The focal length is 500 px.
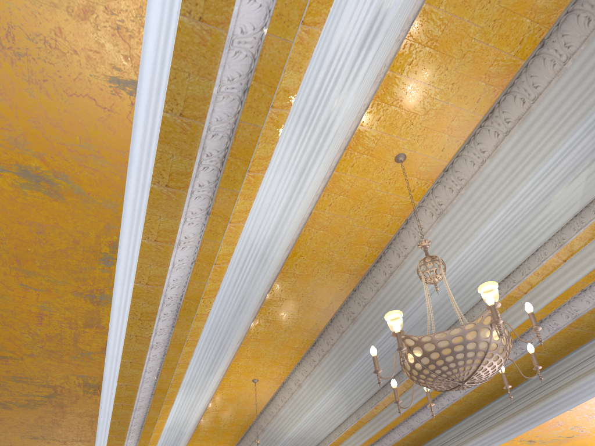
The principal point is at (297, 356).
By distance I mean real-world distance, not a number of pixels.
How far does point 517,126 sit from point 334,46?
5.44 ft

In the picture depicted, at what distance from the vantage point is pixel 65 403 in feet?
11.9

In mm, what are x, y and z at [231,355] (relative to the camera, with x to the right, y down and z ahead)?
(-823, -13, 6208)

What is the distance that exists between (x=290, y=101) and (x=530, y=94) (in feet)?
6.30

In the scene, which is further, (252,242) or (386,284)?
(386,284)

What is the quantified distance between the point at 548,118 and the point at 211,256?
2.54 meters

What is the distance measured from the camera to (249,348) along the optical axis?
6.44 m

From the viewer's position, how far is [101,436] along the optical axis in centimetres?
430

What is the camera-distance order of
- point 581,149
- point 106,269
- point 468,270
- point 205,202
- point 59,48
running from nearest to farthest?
point 59,48 → point 106,269 → point 205,202 → point 581,149 → point 468,270

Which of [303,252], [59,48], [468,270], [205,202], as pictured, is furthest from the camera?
[303,252]

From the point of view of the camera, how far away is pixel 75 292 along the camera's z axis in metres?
2.55

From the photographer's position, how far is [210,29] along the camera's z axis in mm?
2039

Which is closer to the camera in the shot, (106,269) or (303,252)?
(106,269)

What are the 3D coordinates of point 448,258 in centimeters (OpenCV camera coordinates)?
(136, -89, 449)

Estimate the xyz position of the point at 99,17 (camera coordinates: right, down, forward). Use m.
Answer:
(-0.58, -1.00, 1.47)

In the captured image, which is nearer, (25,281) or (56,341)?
(25,281)

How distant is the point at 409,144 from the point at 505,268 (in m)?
1.39

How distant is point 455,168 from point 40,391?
3.62 metres

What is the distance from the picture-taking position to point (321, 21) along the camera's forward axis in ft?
7.67

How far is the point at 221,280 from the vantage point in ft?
12.8

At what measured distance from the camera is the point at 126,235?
2.27 metres

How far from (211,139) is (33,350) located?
1.63 meters

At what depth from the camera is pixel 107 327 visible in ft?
9.31
